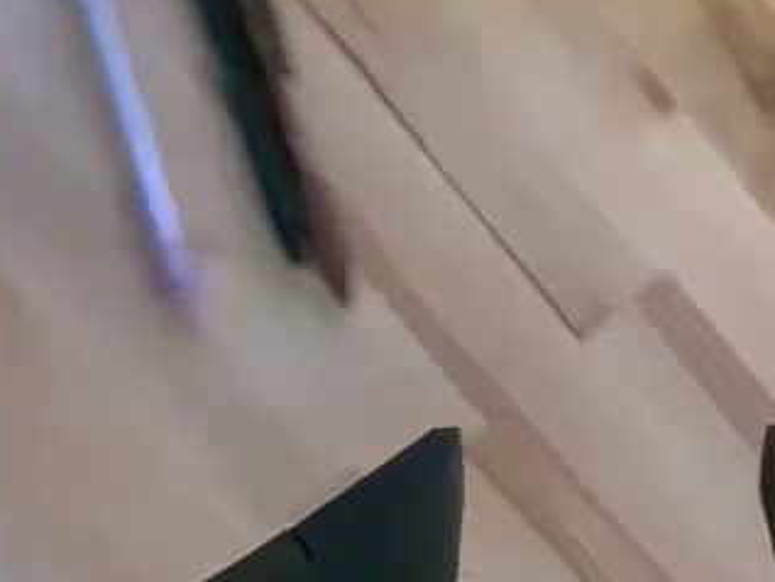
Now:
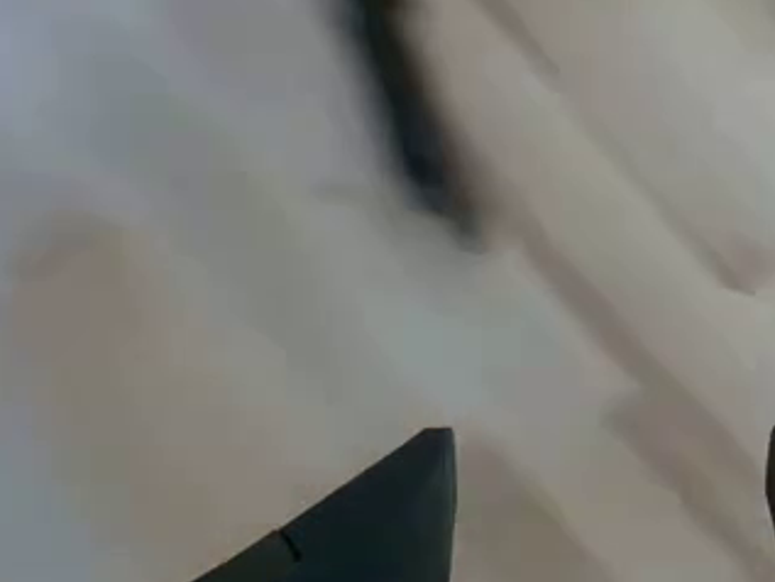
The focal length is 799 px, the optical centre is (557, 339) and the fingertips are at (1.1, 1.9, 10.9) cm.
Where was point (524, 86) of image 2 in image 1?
[389, 145]
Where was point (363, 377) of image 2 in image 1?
[243, 419]
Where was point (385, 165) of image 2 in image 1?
[263, 221]
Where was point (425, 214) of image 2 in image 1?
[298, 269]
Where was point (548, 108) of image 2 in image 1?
[414, 167]
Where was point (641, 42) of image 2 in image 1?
[502, 107]
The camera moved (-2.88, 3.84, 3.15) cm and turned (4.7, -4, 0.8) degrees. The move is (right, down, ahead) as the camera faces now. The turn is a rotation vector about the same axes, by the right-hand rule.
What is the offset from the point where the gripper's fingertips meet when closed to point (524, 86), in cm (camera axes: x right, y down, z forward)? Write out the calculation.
Match in image 1: (389, 145)
Lens distortion: small
Without the rotation = (389, 145) rotated by (-4.7, 4, -0.8) degrees = (447, 217)
Disparity in y = 217 − 86 = 131 px
Pixels from centre = 217 − 339 = -122 px
Depth = (focal length × move down − pixels from centre × move ahead) / disparity = (799 × 3.84 − (-122) × 3.15) / 131 = (3068.16 − (-384.3)) / 131 = 3452.46 / 131 = 26.4 cm
Right of the camera = (x − centre x) × depth / focal length = (524 − 557) × 26.4 / 799 = -1.1 cm
Down from the camera = (y − centre y) × depth / focal length = (86 − 339) × 26.4 / 799 = -8.4 cm
From the fingertips = (right, down, depth) − fingertips = (-1.1, -8.4, 26.4) − (1.1, 1.9, 10.9) = (-2.2, -10.3, 15.5) cm
Between the fingers? no
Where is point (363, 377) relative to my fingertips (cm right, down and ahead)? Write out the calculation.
Match in image 1: (243, 419)
Lens distortion: small
Without the rotation = (243, 419) rotated by (-4.7, 4, -0.8) degrees = (304, 487)
Disparity in y = 487 − 377 = 110 px
Pixels from centre = 487 − 339 = 148 px
Depth = (focal length × move down − pixels from centre × move ahead) / disparity = (799 × 3.84 − 148 × 3.15) / 110 = (3068.16 − 466.2) / 110 = 2601.96 / 110 = 23.7 cm
Right of the camera = (x − centre x) × depth / focal length = (363 − 557) × 23.7 / 799 = -5.8 cm
Down from the camera = (y − centre y) × depth / focal length = (377 − 339) × 23.7 / 799 = 1.1 cm
From the fingertips = (right, down, depth) − fingertips = (-5.8, 1.1, 23.7) − (1.1, 1.9, 10.9) = (-6.9, -0.8, 12.8) cm
Between the fingers? no
